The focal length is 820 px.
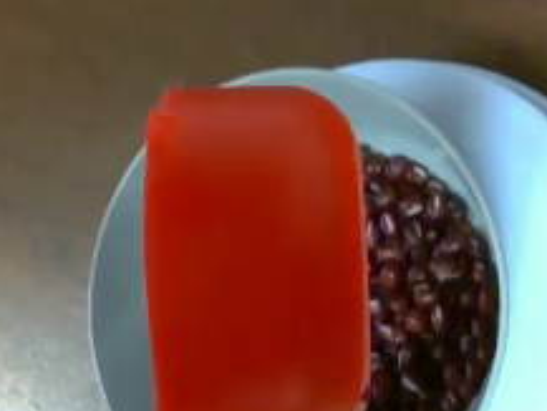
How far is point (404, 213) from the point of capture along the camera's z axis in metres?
0.231

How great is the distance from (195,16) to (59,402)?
0.177 m

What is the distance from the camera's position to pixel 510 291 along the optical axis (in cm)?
22.2

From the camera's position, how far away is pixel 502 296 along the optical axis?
0.668 feet

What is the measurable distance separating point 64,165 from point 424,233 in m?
0.197

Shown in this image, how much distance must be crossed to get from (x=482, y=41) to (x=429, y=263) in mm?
89

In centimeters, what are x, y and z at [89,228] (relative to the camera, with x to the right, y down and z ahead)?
(-8.2, 1.0, 35.6)

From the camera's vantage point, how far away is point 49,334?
1.185ft

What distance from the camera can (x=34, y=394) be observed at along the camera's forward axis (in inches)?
14.24

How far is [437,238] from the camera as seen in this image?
22.7 cm

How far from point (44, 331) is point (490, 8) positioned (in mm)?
227

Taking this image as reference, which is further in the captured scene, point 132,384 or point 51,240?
point 51,240

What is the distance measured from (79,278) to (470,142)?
0.628 feet

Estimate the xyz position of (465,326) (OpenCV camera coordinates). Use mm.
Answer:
(50, 33, 222)

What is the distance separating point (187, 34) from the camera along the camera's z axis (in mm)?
341

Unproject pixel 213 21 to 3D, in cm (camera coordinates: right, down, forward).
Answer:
(-2.5, -7.3, 33.5)

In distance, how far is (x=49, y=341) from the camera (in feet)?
1.183

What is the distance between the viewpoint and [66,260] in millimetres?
361

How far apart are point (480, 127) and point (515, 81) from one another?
0.087ft
